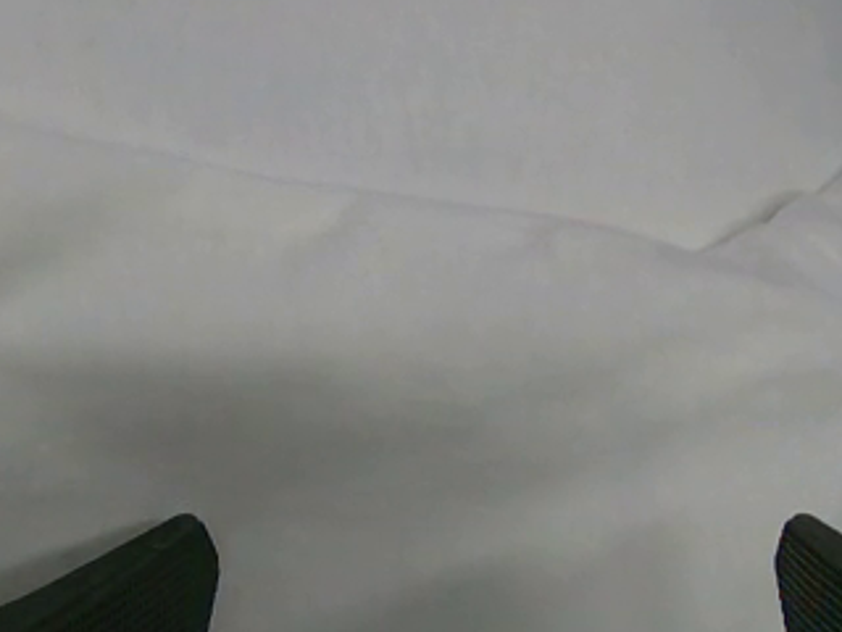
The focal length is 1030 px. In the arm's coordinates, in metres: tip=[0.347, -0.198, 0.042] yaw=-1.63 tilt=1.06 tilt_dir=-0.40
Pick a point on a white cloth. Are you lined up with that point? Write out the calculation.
White cloth: pixel (493, 188)
Spot straight below the gripper: (416, 538)
Gap right in the picture: about 0.013 m
Gap up in the picture: about 0.061 m
Picture right, in the arm's axes = (cos(yaw), sin(yaw)) = (cos(-1.63), sin(-1.63)) = (-0.059, -0.998)
Picture up, in the arm's axes = (-sin(yaw), cos(yaw)) = (0.998, -0.059)
Move = gap right * picture right + gap up * picture up = 0.013 * (-0.059, -0.998) + 0.061 * (0.998, -0.059) = (0.060, -0.017) m
New position = tip + move = (0.347, -0.198) + (0.060, -0.017) = (0.407, -0.215) m
Distance to move = sqrt(0.060^2 + (-0.017)^2) = 0.062 m
Lined up (within 0.02 m)? 0.062 >= 0.02, so no
